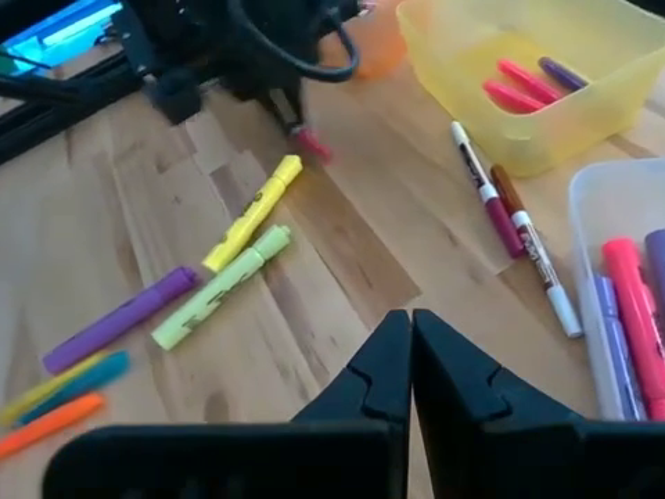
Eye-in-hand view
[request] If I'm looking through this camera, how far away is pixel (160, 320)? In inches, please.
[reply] That's 13.7 in.
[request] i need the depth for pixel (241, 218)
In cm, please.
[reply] It's about 35.7 cm away.
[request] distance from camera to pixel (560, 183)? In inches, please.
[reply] About 11.9 in from the camera.
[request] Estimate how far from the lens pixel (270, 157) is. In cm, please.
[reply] 41.8 cm.
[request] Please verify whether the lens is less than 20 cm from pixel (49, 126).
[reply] Nope.
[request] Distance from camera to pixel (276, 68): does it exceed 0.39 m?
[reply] Nope.
